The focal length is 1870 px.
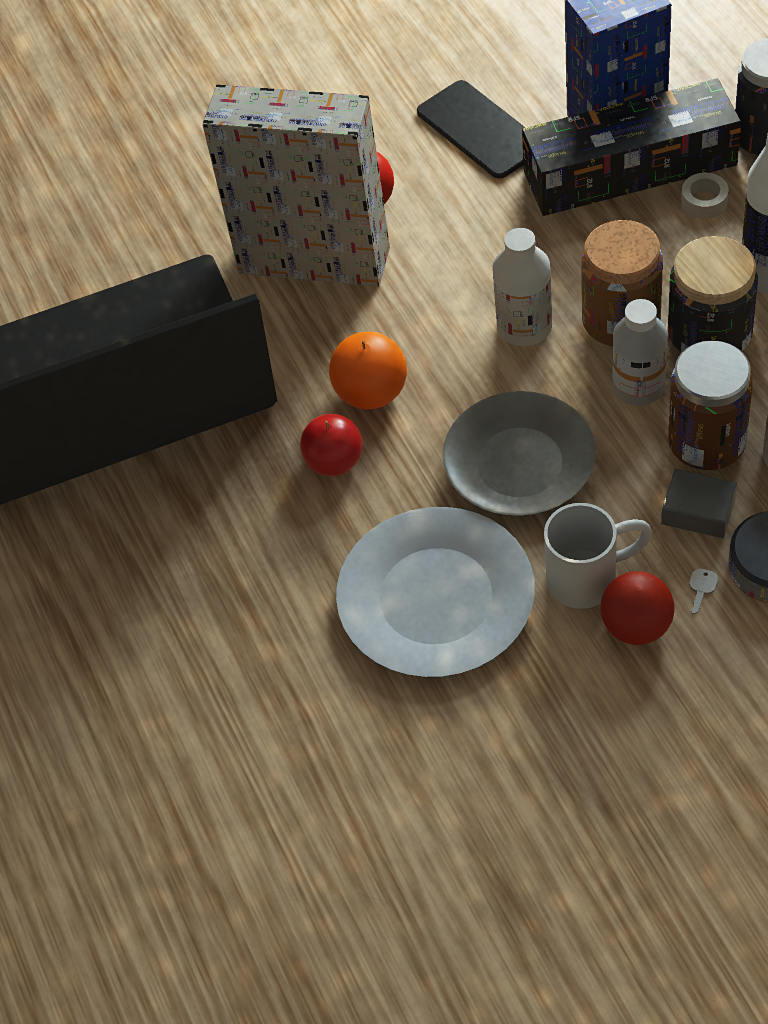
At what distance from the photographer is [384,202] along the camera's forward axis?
2.018 m

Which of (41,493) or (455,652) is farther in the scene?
(41,493)

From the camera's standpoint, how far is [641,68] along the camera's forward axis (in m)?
1.989

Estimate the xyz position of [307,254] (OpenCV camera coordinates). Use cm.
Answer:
(-8.0, -27.0, 195.9)

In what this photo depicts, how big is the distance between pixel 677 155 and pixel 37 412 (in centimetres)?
74.0

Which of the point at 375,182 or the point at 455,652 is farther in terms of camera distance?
the point at 375,182

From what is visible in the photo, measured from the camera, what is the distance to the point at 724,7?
7.110 feet

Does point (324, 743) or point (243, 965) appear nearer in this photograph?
point (243, 965)

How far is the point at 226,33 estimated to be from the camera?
2.225m

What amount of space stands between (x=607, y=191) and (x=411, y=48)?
1.097 feet

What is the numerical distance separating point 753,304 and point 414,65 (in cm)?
55.9

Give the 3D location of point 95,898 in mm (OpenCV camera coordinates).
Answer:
(-251, 336, 1622)

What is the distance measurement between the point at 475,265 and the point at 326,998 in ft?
2.648

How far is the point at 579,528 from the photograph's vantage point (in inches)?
68.39

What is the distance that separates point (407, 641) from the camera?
1.729 m

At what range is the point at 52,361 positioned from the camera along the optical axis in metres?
1.951

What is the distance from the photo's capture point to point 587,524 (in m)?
1.730
